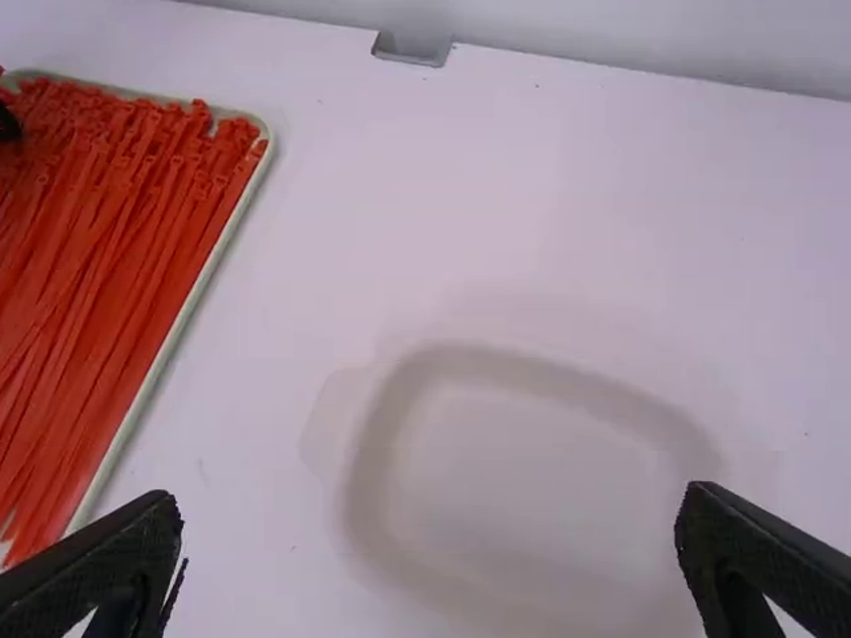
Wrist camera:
Input: In a straight line, how far is the shallow white dish at pixel (399, 386) from the fingertips? A rough figure will do.
Output: Approximately 9 inches
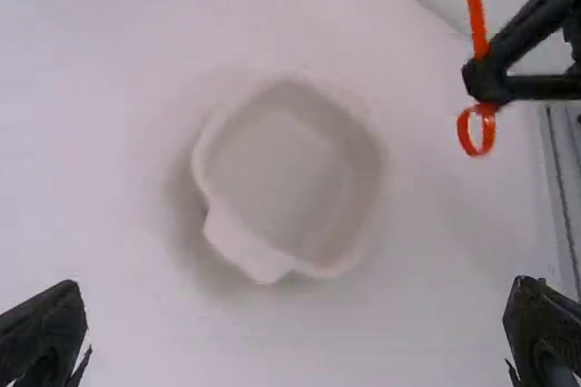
Input: In a straight line, how far is the bowl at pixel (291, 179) from the fingertips? A rough figure will do.
Output: Approximately 11 inches
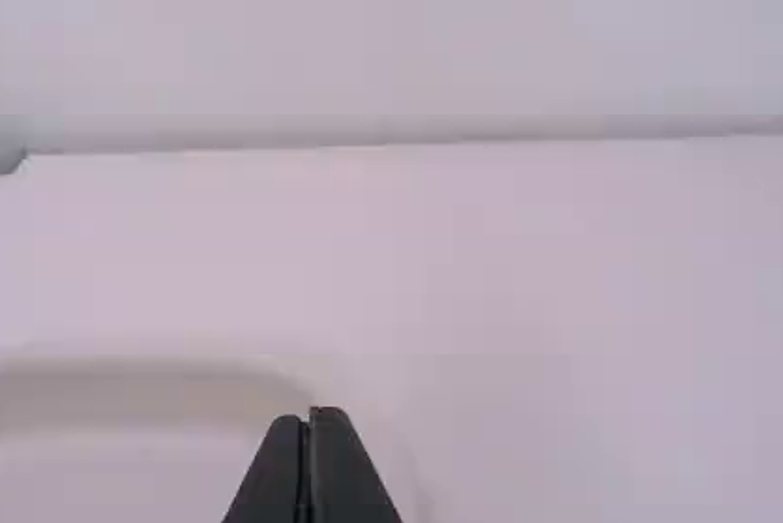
Input: In a straight line, how far is the white dish at pixel (44, 458) from the fingertips? A rough figure will do.
Output: Approximately 11 inches
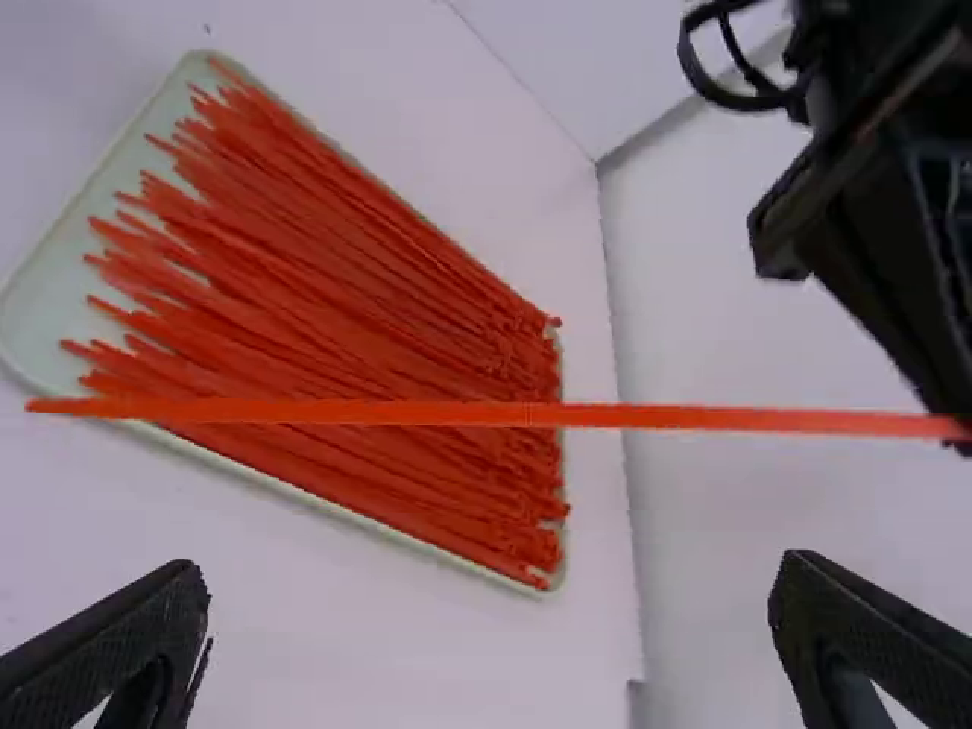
Input: In a straight line, how far is the tray at pixel (46, 327) from the fingertips? A rough figure will do.
Output: Approximately 10 inches
